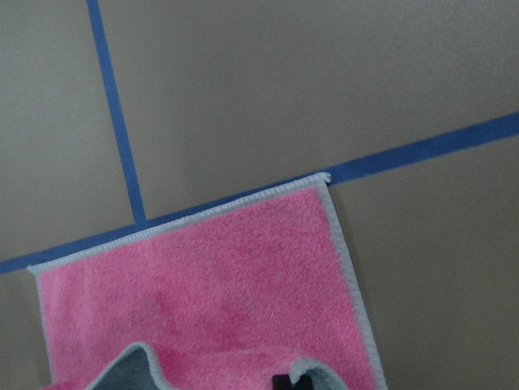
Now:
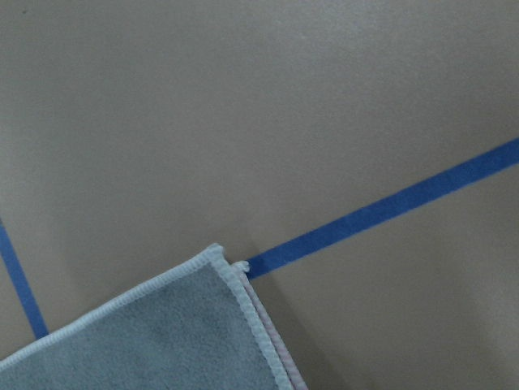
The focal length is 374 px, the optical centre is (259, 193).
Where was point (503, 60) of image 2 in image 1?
out of view
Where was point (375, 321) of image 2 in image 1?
[439, 243]
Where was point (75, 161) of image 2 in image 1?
[191, 64]
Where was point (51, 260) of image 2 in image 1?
[155, 147]
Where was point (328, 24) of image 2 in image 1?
out of view
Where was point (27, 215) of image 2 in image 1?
[142, 107]
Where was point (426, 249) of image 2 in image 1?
[504, 183]
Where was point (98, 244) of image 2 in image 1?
[197, 139]
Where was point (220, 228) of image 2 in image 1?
[308, 139]
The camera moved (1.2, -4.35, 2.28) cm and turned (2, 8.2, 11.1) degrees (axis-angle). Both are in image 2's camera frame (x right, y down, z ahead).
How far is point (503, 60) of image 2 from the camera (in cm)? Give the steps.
In image 1: out of view, so can't triangulate
Depth by eye ≈ 16.1 cm
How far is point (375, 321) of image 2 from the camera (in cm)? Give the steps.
In image 1: (439, 243)
Lens distortion: small
With the camera's turn undone = (439, 243) rotated by (-2, -8.2, -11.1) degrees = (385, 224)
Parallax in y = 224 - 321 = -97 px
Pixels from centre = 224 - 193 = 31 px
Depth = (focal length * move down - pixels from centre * move ahead) / parallax = (374 * (-4.35) - 31 * 2.28) / (-97) = (-1626.9 - 70.68) / (-97) = -1697.58 / (-97) = 17.5 cm
